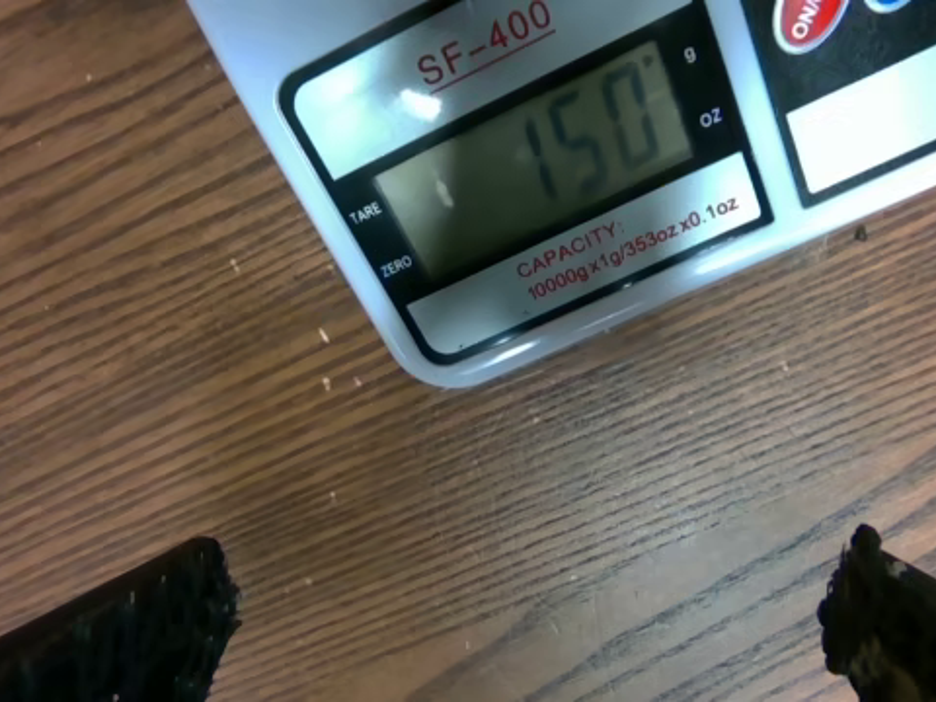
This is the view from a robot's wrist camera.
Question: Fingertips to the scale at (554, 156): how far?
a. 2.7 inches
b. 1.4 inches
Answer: a.

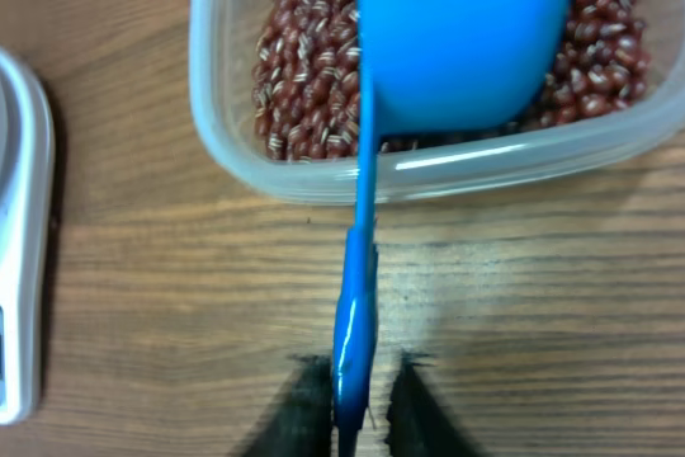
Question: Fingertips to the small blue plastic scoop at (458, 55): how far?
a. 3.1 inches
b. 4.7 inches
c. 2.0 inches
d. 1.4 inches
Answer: a.

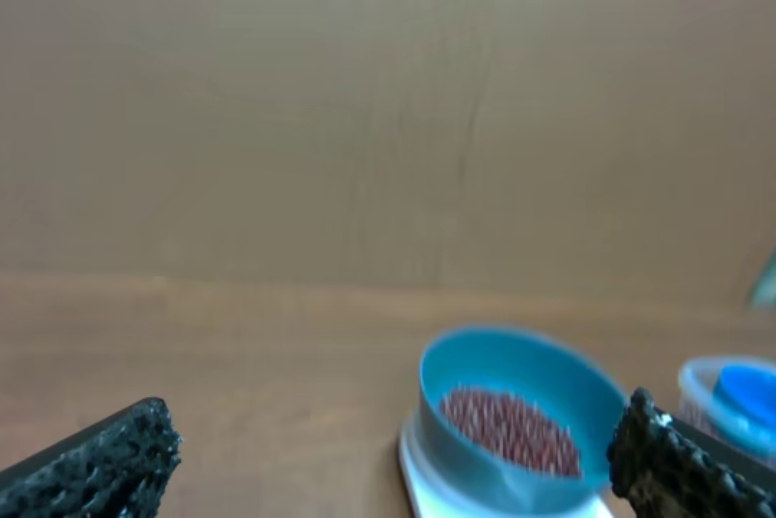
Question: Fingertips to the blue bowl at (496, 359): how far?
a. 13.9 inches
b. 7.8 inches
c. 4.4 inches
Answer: a.

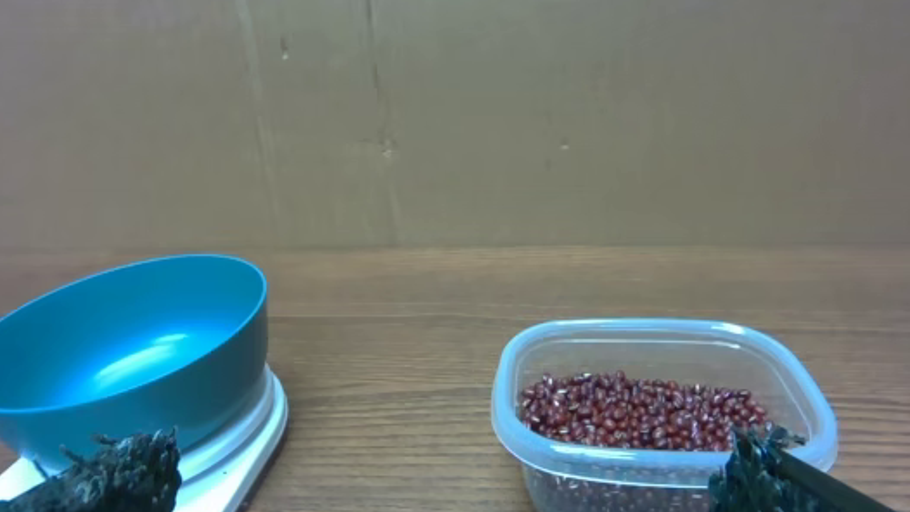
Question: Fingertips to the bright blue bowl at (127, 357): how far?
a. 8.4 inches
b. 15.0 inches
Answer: b.

